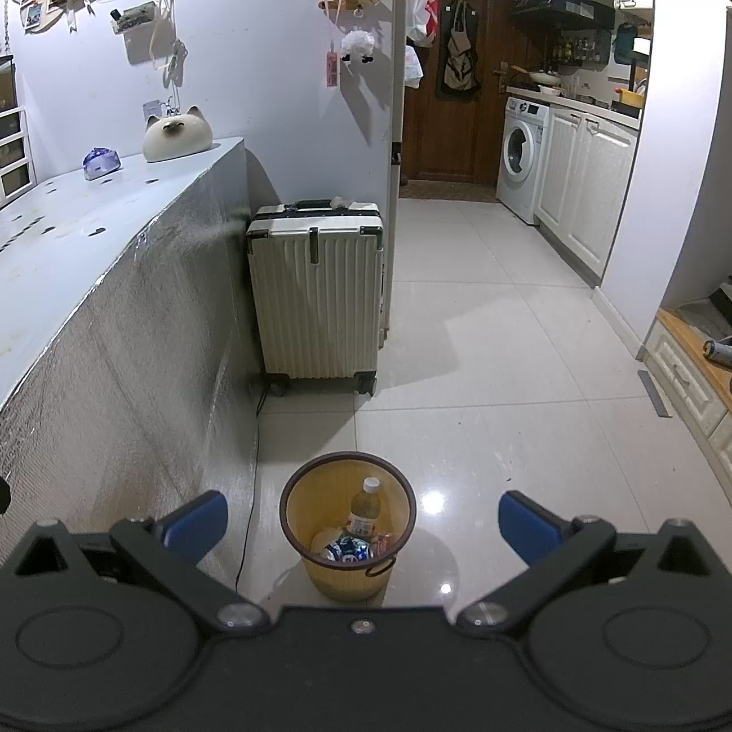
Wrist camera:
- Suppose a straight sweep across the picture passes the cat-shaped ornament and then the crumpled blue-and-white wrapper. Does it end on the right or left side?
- right
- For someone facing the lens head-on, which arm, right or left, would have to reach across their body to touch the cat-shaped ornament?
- left
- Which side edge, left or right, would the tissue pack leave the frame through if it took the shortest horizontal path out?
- left
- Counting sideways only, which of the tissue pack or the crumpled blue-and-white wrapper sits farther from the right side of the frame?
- the tissue pack
